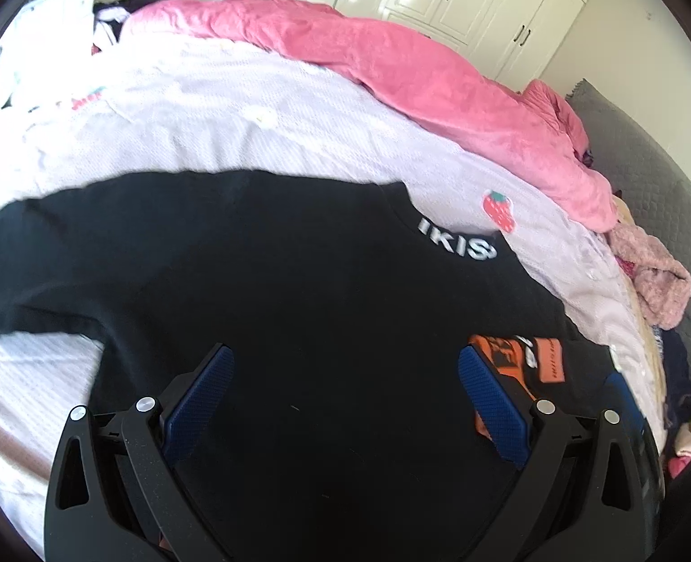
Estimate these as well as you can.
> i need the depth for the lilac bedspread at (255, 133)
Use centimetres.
23.5 cm
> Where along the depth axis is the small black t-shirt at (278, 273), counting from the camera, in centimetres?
15.9 cm
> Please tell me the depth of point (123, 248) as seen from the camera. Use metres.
0.129 m
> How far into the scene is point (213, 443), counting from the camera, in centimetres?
10.1 cm
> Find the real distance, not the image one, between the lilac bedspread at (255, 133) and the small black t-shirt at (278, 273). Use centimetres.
16.7 cm
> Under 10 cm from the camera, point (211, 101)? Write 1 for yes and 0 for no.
0
